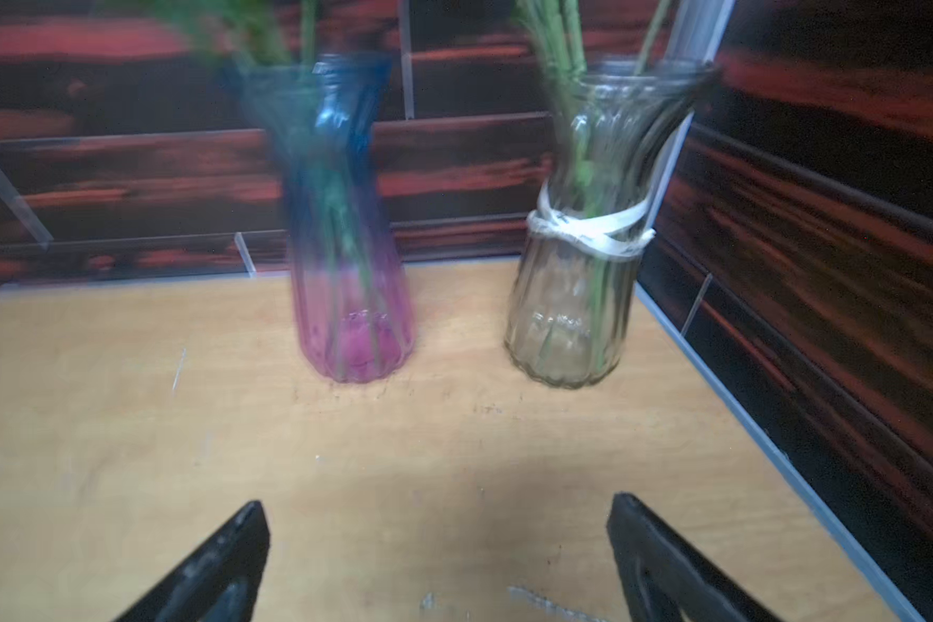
**Question:** Depth of the vase at pixel (617,113) from the viewer?
(A) 20 centimetres
(B) 8 centimetres
(C) 13 centimetres
**Answer:** A

**Question:** Is the vase at pixel (617,113) left or right of the robot hand?
(A) left
(B) right
**Answer:** B

**Question:** Up or down, going by the wrist camera, to point the end effector at the vase at pixel (617,113)?
(A) up
(B) down
**Answer:** A

